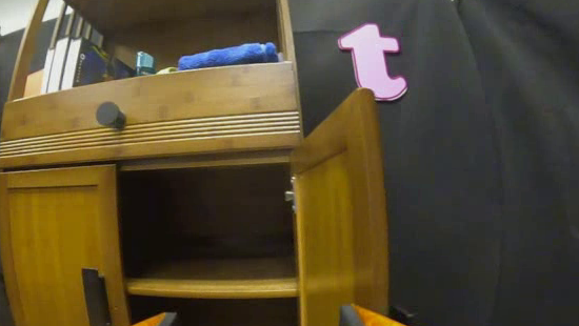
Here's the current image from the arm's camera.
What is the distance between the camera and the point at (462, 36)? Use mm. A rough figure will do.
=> Estimated at 971mm.
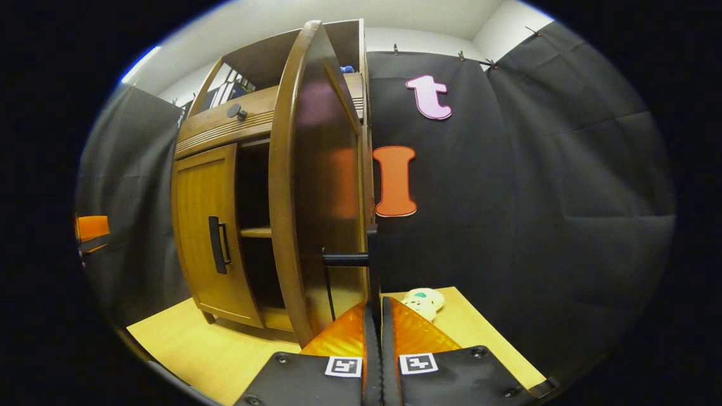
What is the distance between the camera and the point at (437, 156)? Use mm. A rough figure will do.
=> Estimated at 741mm.
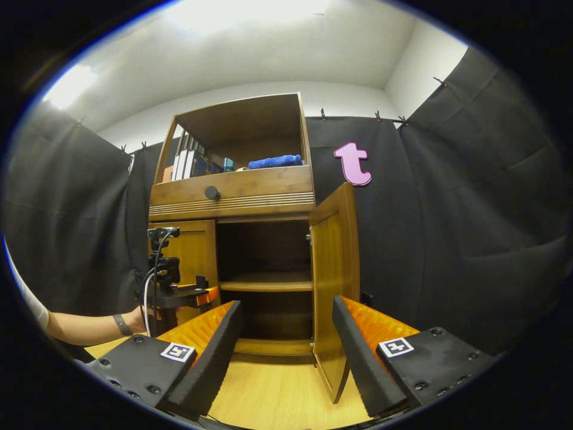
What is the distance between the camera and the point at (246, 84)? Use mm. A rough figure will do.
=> Estimated at 1930mm.
